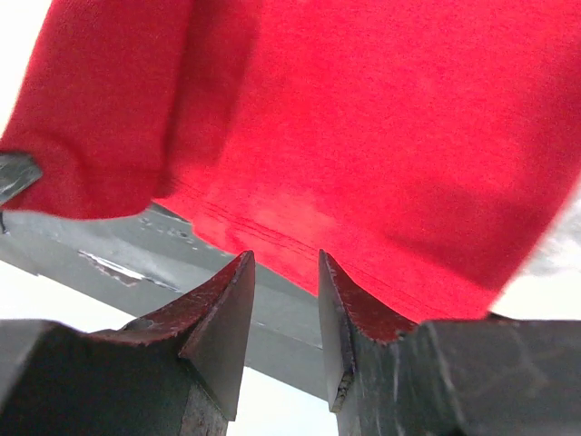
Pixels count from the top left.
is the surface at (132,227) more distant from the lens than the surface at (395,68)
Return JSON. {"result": true}
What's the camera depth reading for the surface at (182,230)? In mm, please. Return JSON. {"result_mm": 235}
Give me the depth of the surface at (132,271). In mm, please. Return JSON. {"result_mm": 273}
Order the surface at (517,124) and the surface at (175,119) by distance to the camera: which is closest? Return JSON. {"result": "surface at (517,124)"}
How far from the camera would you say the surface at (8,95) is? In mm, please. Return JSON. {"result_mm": 242}
